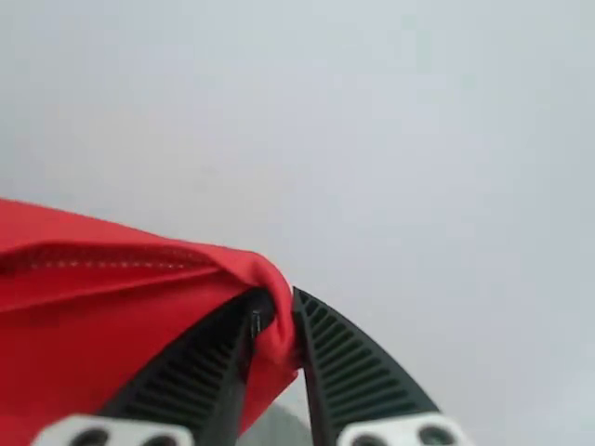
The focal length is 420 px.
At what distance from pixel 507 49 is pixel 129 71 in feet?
0.88

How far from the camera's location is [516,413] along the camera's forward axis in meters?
0.41

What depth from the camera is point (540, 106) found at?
1.019 ft

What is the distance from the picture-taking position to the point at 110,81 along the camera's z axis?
29.6cm

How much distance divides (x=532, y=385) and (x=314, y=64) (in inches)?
13.77

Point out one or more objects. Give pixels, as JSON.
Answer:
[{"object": "red shirt", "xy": [112, 308]}]

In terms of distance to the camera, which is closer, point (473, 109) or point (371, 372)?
point (371, 372)

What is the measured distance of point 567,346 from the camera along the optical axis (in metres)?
0.38

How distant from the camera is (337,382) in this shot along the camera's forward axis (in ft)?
0.30

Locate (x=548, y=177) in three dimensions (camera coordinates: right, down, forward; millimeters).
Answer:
(186, -36, 323)

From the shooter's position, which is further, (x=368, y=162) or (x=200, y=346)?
(x=368, y=162)

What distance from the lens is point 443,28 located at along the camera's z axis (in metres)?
0.30

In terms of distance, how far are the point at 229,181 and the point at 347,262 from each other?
118 millimetres

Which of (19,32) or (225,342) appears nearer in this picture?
(225,342)

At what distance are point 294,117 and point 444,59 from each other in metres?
0.12

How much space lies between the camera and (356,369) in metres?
0.09

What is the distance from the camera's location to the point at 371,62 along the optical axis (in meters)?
0.30

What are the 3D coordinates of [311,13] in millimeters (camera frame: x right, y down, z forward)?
(3, -143, 286)
